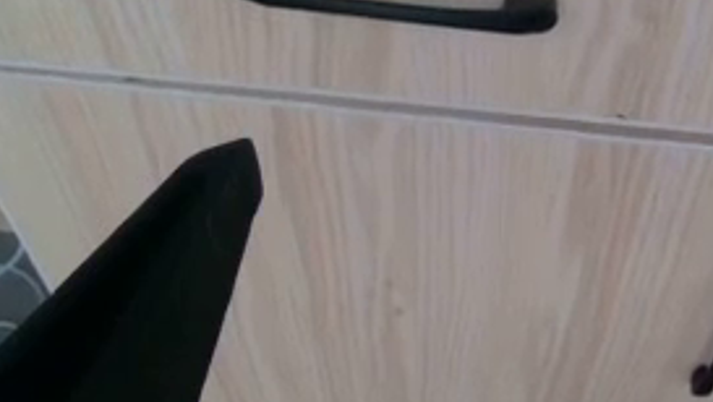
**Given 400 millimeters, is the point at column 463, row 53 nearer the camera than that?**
Yes.

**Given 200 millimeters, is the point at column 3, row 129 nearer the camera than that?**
No.

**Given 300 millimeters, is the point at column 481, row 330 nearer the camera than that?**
No.

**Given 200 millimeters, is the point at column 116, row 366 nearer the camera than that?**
Yes.

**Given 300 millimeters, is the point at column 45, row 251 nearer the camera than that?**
No.

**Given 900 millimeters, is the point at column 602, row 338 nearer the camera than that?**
Yes.

